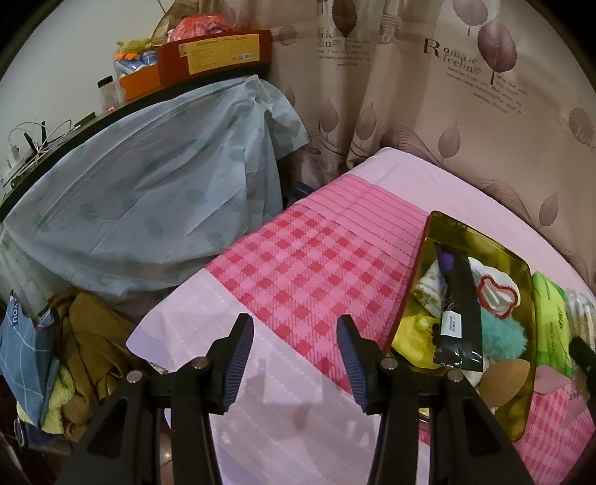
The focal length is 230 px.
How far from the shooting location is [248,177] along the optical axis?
0.657 meters

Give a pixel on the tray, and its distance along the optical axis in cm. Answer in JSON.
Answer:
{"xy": [417, 261], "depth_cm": 19.7}

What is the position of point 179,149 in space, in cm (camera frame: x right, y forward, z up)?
(-31.1, 51.8, 29.1)

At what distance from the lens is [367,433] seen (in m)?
0.142

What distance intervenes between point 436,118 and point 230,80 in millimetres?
553

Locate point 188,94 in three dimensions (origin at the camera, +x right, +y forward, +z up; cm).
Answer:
(-27.3, 43.8, 41.8)

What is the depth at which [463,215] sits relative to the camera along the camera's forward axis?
0.322 m

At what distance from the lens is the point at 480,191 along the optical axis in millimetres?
373

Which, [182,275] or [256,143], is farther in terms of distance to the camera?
[182,275]

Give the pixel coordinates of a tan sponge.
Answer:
(503, 377)

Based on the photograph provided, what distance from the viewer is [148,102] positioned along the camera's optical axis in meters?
0.384

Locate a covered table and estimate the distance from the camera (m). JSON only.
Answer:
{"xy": [142, 209], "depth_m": 0.518}

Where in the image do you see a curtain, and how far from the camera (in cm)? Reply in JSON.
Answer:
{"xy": [447, 93], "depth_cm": 30.6}

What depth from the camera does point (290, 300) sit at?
23.0 cm

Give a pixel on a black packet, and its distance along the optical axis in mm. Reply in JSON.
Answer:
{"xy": [460, 310], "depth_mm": 158}

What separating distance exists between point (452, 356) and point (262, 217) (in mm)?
753

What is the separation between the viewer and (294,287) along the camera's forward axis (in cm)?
24.0

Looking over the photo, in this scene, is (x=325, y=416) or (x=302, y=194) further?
(x=302, y=194)

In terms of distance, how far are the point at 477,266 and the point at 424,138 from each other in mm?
364

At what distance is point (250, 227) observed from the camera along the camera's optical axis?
30.34 inches

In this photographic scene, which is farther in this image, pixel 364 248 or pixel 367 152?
pixel 367 152

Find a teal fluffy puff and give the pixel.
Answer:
(503, 334)

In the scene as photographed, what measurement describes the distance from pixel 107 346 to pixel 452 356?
635 mm
